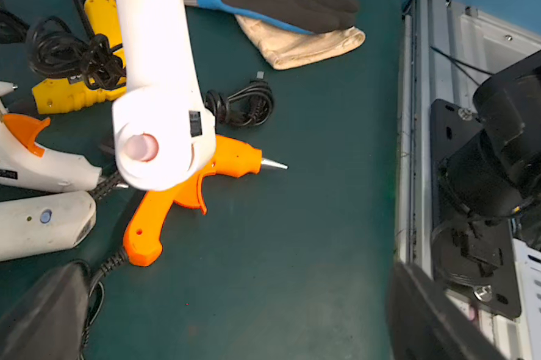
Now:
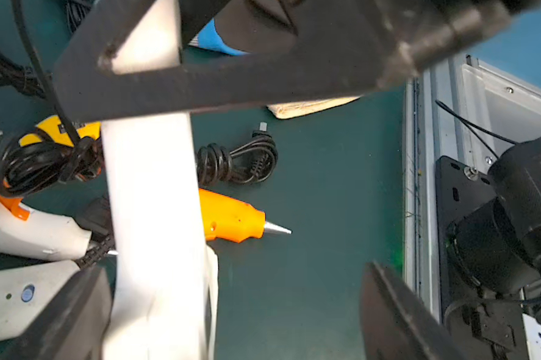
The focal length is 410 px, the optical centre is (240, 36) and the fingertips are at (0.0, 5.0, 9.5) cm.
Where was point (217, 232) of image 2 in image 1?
[217, 168]
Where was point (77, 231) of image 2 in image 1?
[88, 166]
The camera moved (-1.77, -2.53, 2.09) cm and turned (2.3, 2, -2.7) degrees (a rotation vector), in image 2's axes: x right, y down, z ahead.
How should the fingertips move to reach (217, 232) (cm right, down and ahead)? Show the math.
Same point in image 1: (217, 168)
Lens distortion: small, but non-square pixels can throw off triangulation
Estimated depth ≈ 31.2 cm
Right of the camera ≈ -1.7 cm
Down from the camera ≈ 13.9 cm
Offset = (right, down, depth) - fingertips = (-1.7, 13.9, 31.2) - (0.0, 5.0, 9.5) = (-1.7, 8.9, 21.7) cm
Between the fingers? no
